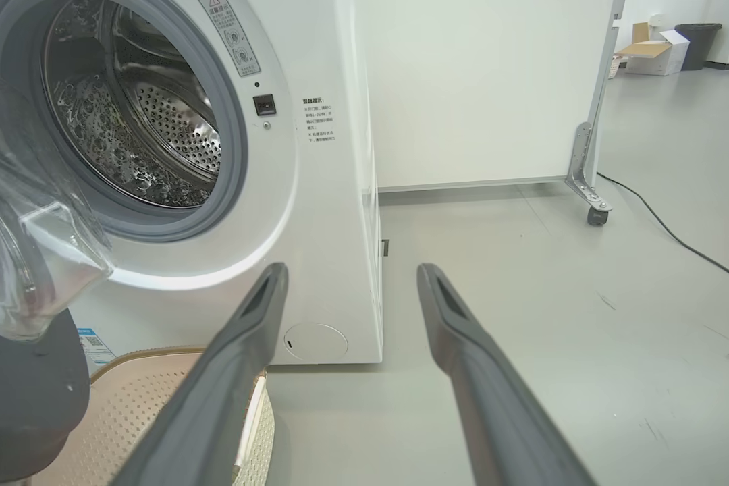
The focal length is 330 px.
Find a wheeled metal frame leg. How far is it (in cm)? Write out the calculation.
Position in the image: (599, 211)
Opposite edges: (575, 138), (595, 225)
Apparent size = √((595 − 575)² + (225 − 138)²) = 89 px
Actual size ≈ 23.2 cm
Distance = focal length × actual size / apparent size = 330 × 23.2 / 89 = 86.0 cm
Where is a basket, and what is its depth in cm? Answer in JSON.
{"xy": [137, 382], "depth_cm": 49.7}
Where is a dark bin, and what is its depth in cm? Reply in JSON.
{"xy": [698, 32], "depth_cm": 187.0}
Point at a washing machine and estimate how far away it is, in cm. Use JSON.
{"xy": [221, 68], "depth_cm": 32.4}
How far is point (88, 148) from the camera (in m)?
0.49
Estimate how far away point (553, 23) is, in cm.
70.4
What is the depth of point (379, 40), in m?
0.77
